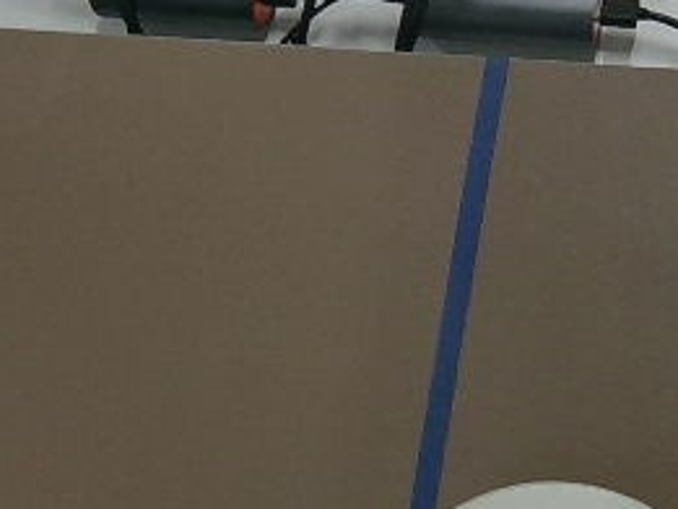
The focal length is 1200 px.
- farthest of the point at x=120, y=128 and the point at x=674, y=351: The point at x=120, y=128.
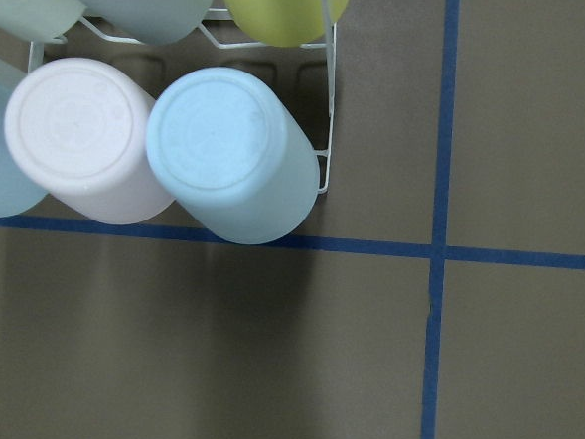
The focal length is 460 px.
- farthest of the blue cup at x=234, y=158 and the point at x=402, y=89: The point at x=402, y=89.
